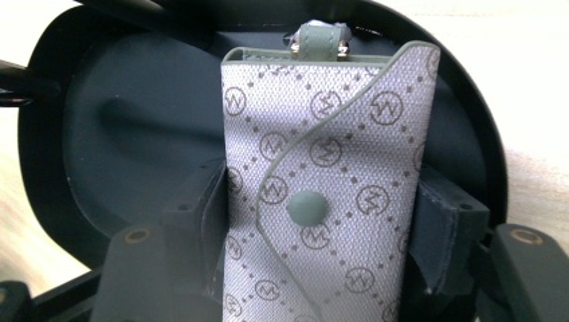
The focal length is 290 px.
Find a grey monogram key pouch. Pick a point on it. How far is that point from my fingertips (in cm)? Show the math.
Where the fingertips would meet: at (307, 177), depth ≈ 11.2 cm
Grey monogram key pouch: at (322, 181), depth ≈ 7.5 cm
Forward = object depth − fingertip depth = 7.5 − 11.2 = -3.7 cm
Right of the fingertips ≈ 0.1 cm
Down from the fingertips ≈ -0.1 cm
Total distance = √(forward² + right² + down²) = √((-3.7)² + 0.1² + (-0.1)²) = 3.7 cm
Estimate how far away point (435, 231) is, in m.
0.072
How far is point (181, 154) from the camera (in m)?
0.173
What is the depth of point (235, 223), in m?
0.085
